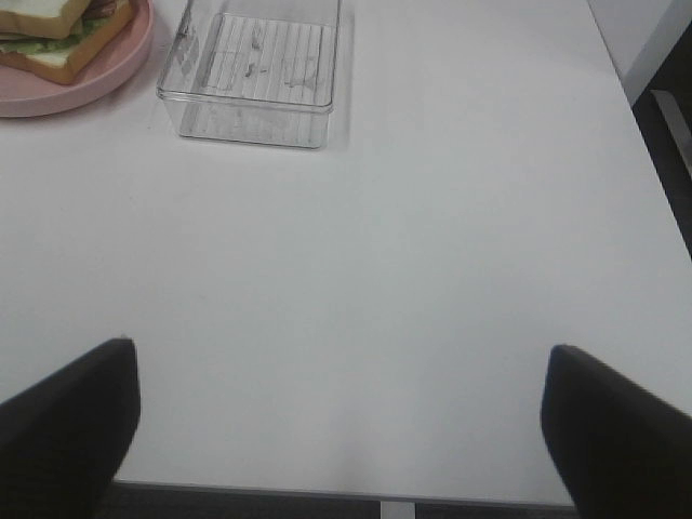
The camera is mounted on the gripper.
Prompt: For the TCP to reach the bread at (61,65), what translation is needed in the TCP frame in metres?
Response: 0.222 meters left, 0.047 meters up and 0.365 meters forward, relative to the hand.

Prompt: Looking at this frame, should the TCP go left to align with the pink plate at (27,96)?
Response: Yes.

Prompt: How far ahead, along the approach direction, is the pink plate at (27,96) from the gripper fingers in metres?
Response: That'd be 0.359 meters.

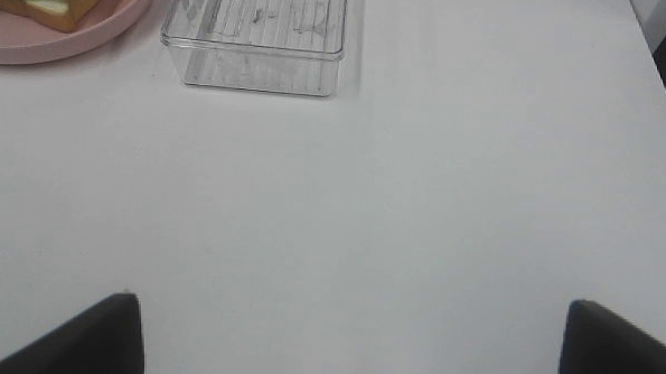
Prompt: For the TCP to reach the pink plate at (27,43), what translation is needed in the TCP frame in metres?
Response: 0.251 meters left, 0.023 meters up and 0.360 meters forward, relative to the hand.

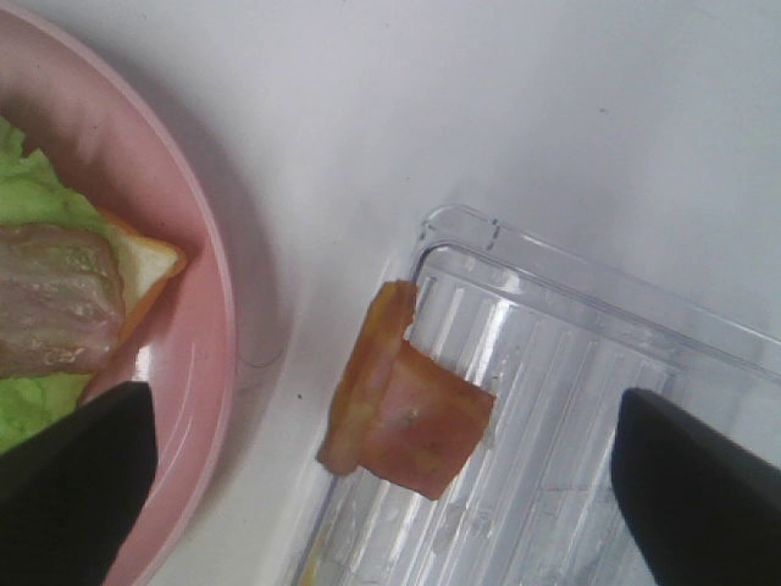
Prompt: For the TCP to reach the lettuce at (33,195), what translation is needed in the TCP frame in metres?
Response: 0.100 meters left, 0.030 meters up and 0.071 meters forward, relative to the hand.

